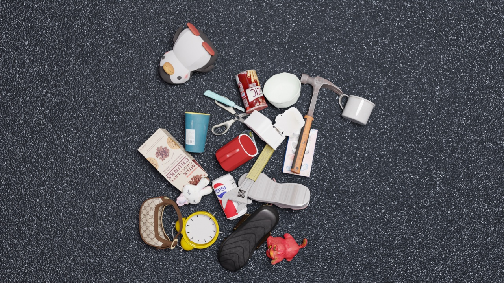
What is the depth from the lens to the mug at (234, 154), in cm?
109.6
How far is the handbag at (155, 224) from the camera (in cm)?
112.2
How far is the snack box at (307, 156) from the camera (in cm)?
114.8
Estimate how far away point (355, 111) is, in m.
1.093
